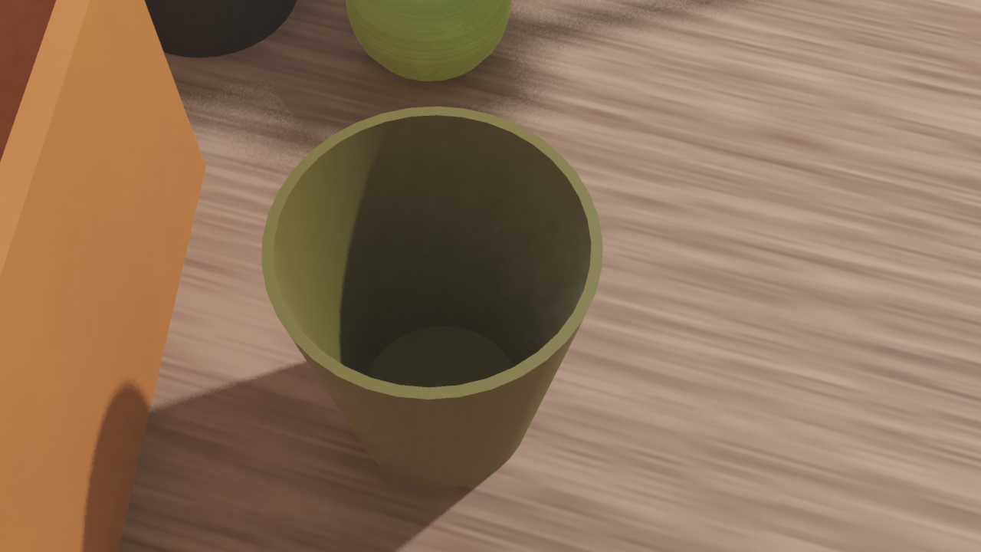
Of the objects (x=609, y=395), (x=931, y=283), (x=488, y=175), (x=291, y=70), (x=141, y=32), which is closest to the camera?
(x=488, y=175)

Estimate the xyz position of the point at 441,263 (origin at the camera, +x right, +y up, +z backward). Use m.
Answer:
(-0.016, 0.004, -0.342)

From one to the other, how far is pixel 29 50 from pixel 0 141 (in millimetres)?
58

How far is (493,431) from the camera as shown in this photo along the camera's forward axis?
0.955 feet

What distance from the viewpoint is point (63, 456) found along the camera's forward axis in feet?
0.945

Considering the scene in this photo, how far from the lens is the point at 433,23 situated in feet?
1.264

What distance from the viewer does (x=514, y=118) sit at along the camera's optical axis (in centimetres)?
42.1

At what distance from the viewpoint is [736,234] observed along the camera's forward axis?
15.60 inches

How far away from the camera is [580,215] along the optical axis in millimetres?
278

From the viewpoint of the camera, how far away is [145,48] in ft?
1.092

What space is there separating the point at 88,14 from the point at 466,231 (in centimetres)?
12.3

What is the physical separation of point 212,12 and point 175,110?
0.212ft

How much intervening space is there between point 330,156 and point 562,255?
6.9 cm

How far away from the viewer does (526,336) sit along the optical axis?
343 millimetres

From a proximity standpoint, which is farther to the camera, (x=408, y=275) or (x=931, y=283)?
(x=931, y=283)

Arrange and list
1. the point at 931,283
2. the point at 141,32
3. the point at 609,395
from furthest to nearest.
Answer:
the point at 931,283 → the point at 609,395 → the point at 141,32

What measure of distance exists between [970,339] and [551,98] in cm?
18.0

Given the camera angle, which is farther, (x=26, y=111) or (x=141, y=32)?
(x=141, y=32)

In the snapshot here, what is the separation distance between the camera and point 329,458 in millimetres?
351

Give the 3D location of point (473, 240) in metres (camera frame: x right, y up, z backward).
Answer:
(-0.005, 0.011, -0.330)

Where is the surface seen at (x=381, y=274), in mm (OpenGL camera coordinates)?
(-35, 0, -337)

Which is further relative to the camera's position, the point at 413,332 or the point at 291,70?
the point at 291,70

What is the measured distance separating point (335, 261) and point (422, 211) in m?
0.031
